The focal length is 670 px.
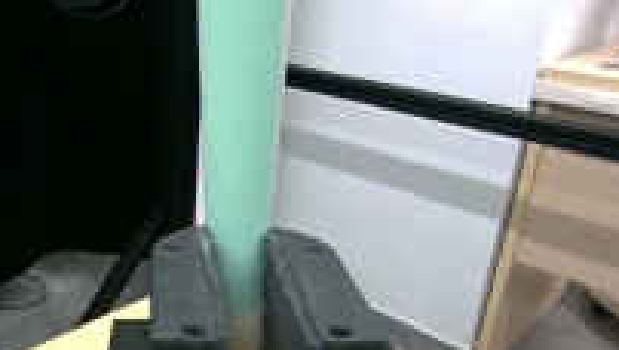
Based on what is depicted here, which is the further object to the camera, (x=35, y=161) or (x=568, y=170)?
(x=35, y=161)

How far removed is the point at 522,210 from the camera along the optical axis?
1.531m

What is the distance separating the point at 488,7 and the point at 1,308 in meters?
1.365

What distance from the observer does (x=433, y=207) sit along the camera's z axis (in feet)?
5.315

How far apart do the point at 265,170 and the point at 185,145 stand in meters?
1.504

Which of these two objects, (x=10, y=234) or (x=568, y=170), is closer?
(x=568, y=170)

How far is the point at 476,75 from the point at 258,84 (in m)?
1.462

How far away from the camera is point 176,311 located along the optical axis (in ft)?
0.256

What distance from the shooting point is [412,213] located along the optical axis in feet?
5.416

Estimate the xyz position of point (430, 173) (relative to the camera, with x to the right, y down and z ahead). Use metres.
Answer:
(0.266, 0.001, 1.604)

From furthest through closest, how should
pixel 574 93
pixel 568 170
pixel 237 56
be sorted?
1. pixel 568 170
2. pixel 574 93
3. pixel 237 56

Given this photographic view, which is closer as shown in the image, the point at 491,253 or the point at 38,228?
the point at 491,253

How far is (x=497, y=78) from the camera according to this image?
1474 mm

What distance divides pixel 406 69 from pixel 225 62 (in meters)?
1.529

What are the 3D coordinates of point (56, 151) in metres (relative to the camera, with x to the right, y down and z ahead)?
(-0.672, -0.066, 1.703)

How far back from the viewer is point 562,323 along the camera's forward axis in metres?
1.965

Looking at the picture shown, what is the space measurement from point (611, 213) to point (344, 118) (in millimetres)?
604

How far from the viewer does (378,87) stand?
1.303m

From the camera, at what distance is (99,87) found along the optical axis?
1.758 m

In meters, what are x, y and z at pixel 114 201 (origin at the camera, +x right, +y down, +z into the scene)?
(-0.575, 0.074, 1.915)

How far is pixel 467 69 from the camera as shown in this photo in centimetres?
150.4

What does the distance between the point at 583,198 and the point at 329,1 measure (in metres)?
0.705

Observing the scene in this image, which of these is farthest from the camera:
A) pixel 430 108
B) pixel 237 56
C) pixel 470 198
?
pixel 470 198
